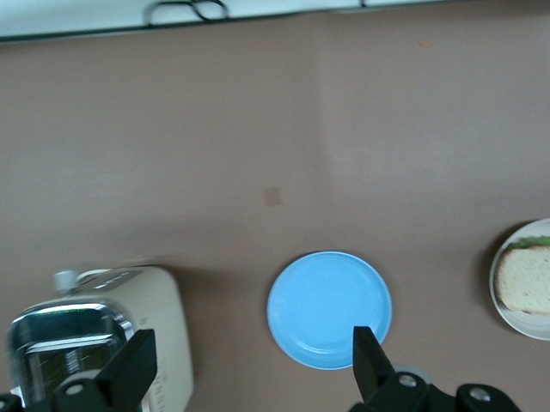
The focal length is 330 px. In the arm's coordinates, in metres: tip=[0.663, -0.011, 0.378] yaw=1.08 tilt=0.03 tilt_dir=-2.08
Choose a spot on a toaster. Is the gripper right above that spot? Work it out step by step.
Toaster: at (64, 336)
Spot straight below the gripper: (279, 226)
Error right in the image ≈ -0.246 m
Error up in the image ≈ -0.098 m
Image right, in the arm's axes = (cos(yaw), sin(yaw)) = (cos(1.08), sin(1.08)) = (0.471, 0.882)
Image up, in the arm's axes = (-sin(yaw), cos(yaw)) = (-0.882, 0.471)
Move = error right × image right + error up × image up = -0.246 × (0.471, 0.882) + (-0.098) × (-0.882, 0.471) = (-0.029, -0.263) m
Goal = tip + move = (0.663, -0.011) + (-0.029, -0.263) = (0.634, -0.274) m
Length of the move = √((-0.029)² + (-0.263)²) = 0.265 m
Lined up (within 0.02 m)? 0.265 ≥ 0.02, so no
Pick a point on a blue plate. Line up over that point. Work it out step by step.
Blue plate: at (327, 293)
Spot straight below the gripper: (279, 226)
Error right in the image ≈ 0.079 m
Error up in the image ≈ -0.113 m
Image right, in the arm's axes = (cos(yaw), sin(yaw)) = (cos(1.08), sin(1.08)) = (0.471, 0.882)
Image up, in the arm's axes = (-sin(yaw), cos(yaw)) = (-0.882, 0.471)
Move = error right × image right + error up × image up = 0.079 × (0.471, 0.882) + (-0.113) × (-0.882, 0.471) = (0.137, 0.016) m
Goal = tip + move = (0.663, -0.011) + (0.137, 0.016) = (0.800, 0.005) m
Length of the move = √(0.137² + 0.016²) = 0.138 m
Lined up before moving (within 0.02 m)? 0.138 ≥ 0.02, so no
